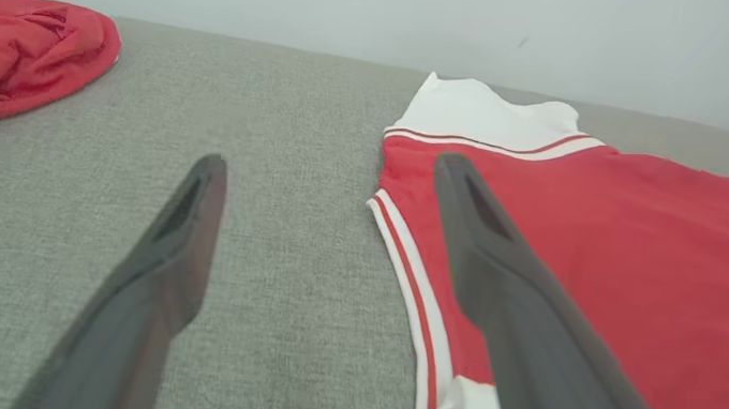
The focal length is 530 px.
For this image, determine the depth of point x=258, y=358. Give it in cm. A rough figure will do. Depth: 20 centimeters.
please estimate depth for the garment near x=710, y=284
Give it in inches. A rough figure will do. 11 inches.
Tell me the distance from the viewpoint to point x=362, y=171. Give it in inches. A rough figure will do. About 12 inches from the camera.
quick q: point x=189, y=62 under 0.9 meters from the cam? Yes
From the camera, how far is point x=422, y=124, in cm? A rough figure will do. It's about 36 centimeters away.
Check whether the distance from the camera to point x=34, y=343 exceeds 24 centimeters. No
